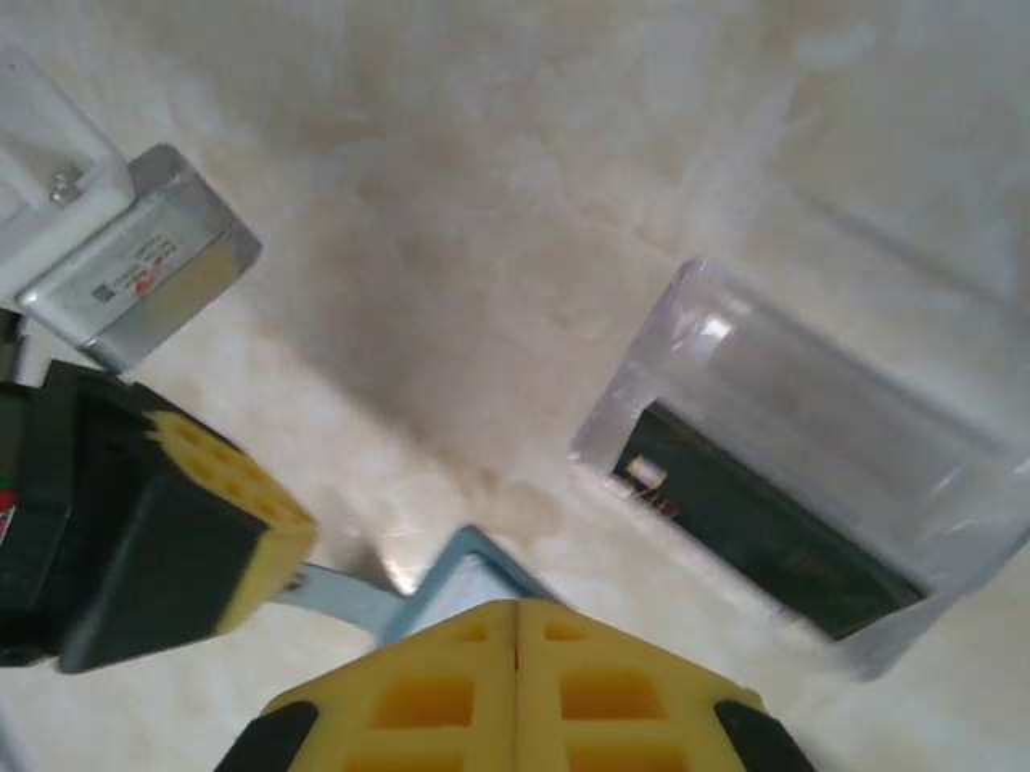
Q: What depth would a depth sensor at the camera report for the dark credit card in millimeters? Leave out the unit.
A: 184
Q: Please, the length of the dark credit card in millimeters? Leave out the unit.
A: 83
